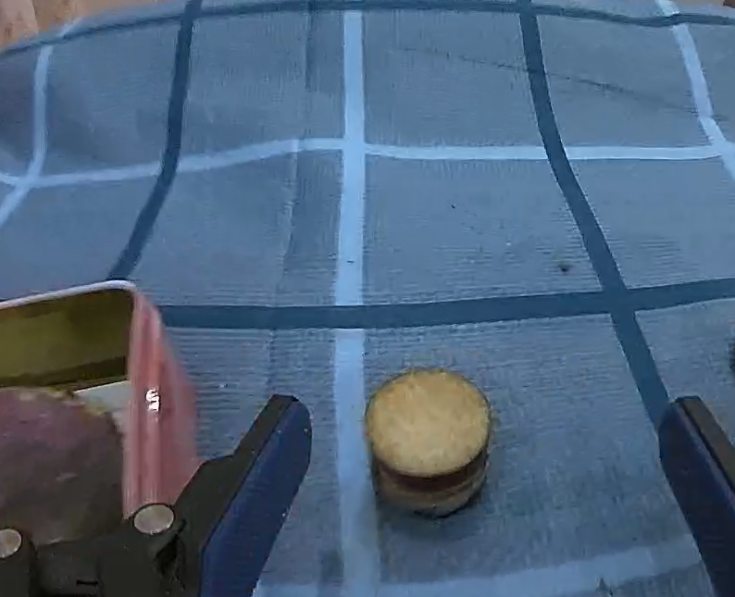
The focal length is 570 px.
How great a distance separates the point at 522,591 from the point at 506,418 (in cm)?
5.8

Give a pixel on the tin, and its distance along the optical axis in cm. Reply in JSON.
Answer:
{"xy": [150, 403], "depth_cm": 14.0}

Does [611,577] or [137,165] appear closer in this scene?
[611,577]

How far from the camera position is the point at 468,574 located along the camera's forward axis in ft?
0.471

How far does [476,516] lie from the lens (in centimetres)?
15.6

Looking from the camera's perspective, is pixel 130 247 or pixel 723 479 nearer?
pixel 723 479

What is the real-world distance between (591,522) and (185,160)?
256mm

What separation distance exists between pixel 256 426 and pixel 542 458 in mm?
98

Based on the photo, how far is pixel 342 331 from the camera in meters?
0.206

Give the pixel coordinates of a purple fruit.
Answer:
[31, 468]

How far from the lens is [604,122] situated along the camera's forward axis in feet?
0.928

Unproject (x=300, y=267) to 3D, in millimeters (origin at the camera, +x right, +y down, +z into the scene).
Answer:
(-27, -12, 230)

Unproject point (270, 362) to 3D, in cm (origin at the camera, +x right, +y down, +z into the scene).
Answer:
(-3.5, 2.3, 20.0)

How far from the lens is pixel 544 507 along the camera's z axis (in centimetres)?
15.5

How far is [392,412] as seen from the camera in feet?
0.496

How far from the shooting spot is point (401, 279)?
0.220 m

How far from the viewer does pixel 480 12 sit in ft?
0.979

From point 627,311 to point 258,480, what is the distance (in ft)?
0.530

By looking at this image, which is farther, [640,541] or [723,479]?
[640,541]
